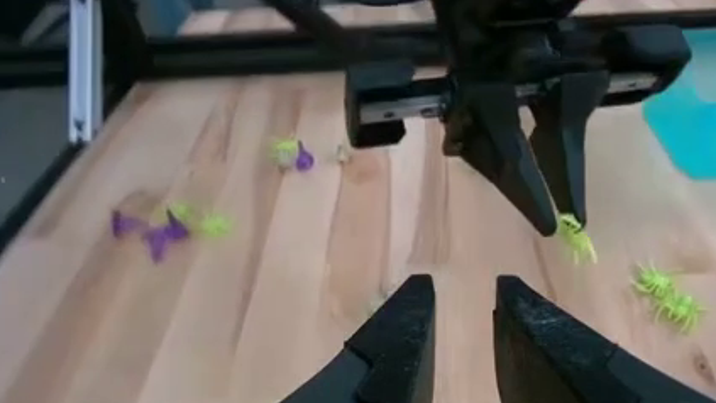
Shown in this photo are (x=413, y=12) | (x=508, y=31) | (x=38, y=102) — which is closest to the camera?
(x=508, y=31)

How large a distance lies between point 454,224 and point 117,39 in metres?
0.402

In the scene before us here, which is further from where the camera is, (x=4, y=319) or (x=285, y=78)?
(x=285, y=78)

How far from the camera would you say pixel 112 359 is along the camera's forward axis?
329 millimetres

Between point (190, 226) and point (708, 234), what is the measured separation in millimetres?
361

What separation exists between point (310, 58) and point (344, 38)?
0.136 ft

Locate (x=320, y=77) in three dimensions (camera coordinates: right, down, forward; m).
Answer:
(-0.036, -0.128, 0.578)

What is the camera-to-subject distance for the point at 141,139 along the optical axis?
0.515m

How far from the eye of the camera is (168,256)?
39.2cm

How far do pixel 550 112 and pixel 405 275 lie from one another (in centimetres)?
14.0

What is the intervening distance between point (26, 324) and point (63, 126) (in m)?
0.254

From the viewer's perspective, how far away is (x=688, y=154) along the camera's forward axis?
0.387 metres

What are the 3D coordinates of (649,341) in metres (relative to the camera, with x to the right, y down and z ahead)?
(0.163, 0.078, 0.289)

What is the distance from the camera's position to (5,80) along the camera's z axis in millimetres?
632

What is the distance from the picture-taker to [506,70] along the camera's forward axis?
0.267m

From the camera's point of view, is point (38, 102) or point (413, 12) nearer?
point (38, 102)

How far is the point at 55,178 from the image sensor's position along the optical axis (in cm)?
48.3

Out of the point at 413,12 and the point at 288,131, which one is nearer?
the point at 288,131

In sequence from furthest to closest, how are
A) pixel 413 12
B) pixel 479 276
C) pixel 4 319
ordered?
pixel 413 12 → pixel 4 319 → pixel 479 276

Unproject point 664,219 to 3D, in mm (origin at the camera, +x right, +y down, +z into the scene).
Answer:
(214, 12, 361)

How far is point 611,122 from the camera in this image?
45.8 centimetres

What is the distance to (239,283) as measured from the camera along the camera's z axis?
0.364m

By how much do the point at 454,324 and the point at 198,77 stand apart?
0.414m
